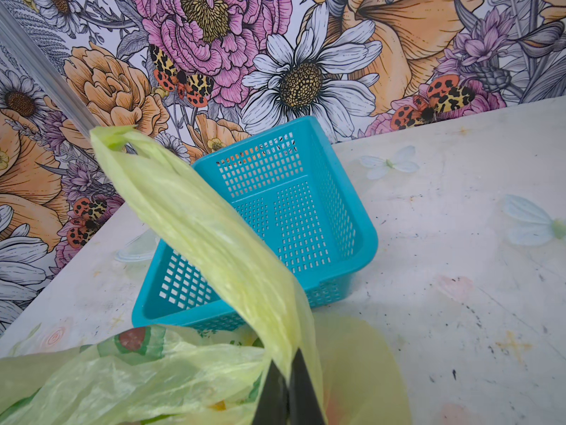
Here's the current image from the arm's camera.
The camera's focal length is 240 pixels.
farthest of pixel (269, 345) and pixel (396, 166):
pixel (396, 166)
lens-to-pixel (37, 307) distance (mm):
519
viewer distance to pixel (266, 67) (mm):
534
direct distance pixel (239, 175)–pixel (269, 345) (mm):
455
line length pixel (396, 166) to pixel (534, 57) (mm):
289
